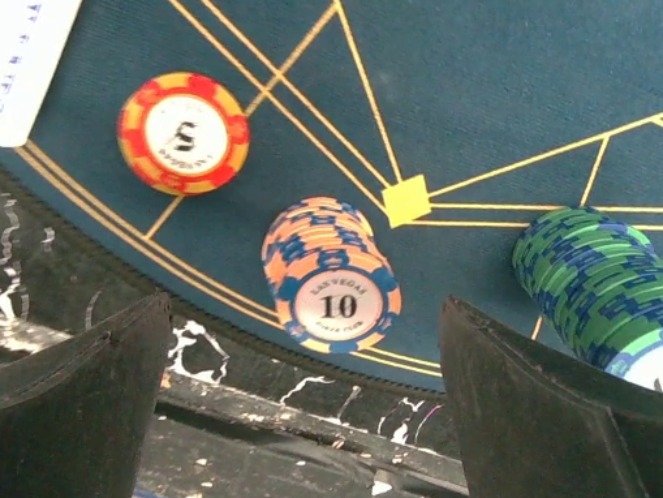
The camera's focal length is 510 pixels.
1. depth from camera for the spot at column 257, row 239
0.195 m
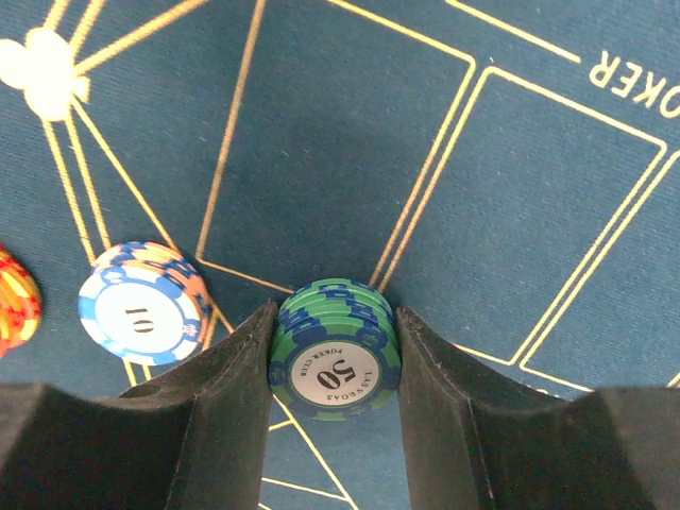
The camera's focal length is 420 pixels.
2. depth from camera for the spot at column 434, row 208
0.132 m
